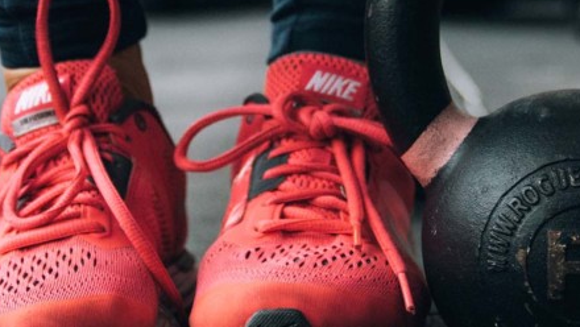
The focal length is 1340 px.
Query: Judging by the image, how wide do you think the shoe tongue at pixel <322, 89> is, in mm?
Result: Approximately 58 millimetres
